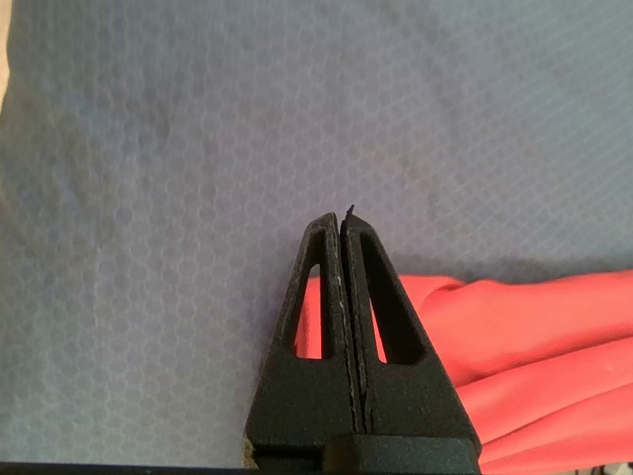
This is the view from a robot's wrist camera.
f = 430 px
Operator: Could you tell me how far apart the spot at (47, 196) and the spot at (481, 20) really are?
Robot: Approximately 21.5cm
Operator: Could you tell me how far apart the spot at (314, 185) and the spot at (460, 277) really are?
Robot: Approximately 9.3cm
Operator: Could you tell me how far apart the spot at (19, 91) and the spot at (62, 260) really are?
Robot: Approximately 7.3cm
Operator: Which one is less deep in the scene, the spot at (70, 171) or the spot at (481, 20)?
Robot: The spot at (70, 171)
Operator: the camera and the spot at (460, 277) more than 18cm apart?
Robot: Yes
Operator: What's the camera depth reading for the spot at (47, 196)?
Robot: Approximately 17.0cm
